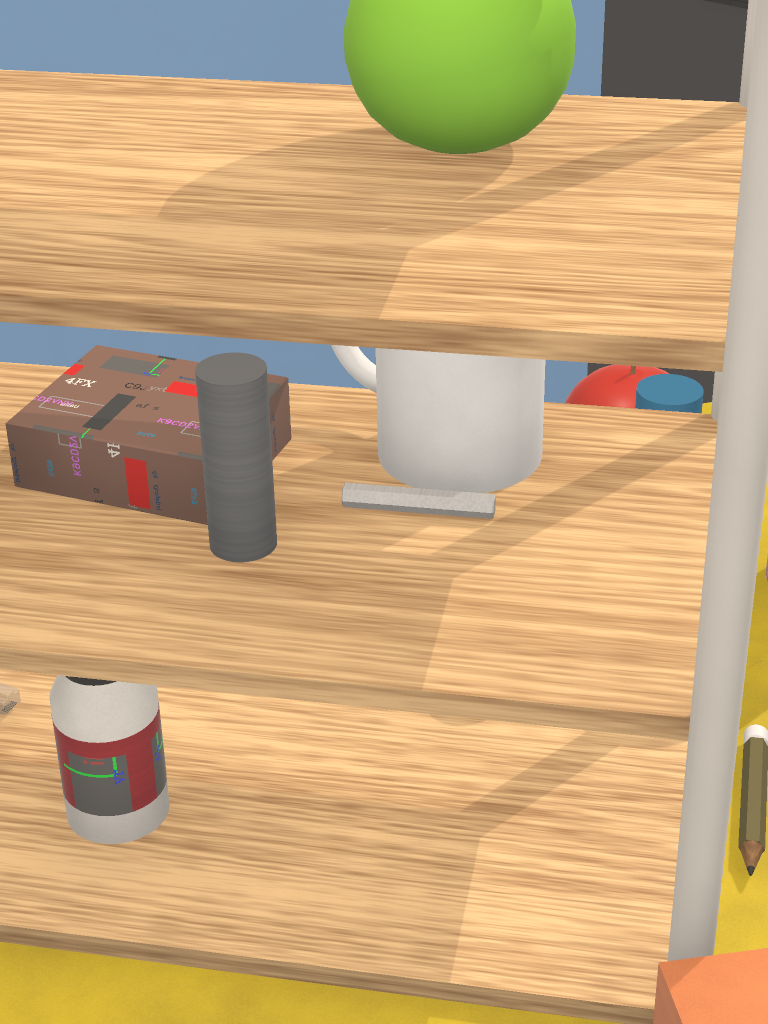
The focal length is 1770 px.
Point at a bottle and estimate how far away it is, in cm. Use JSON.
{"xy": [110, 757], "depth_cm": 69.4}
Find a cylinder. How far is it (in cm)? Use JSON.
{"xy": [237, 456], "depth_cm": 62.6}
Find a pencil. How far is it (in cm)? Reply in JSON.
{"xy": [753, 796], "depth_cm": 73.5}
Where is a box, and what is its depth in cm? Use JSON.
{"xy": [124, 434], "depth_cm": 67.2}
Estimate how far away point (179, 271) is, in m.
0.545
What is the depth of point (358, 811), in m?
0.732
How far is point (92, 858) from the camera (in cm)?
71.1
